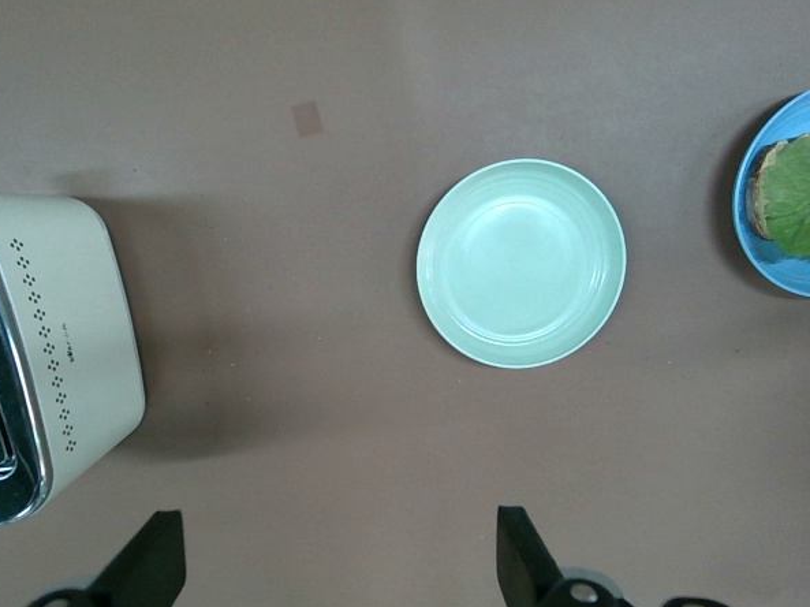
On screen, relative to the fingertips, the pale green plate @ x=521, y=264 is higher.
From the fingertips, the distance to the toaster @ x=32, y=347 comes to 33 centimeters.
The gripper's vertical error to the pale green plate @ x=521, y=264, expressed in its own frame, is 9 centimeters up.
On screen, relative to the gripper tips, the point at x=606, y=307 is higher.
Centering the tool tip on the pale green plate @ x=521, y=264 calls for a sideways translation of 15 centimeters to the right.
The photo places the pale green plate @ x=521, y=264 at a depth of 52 centimeters.
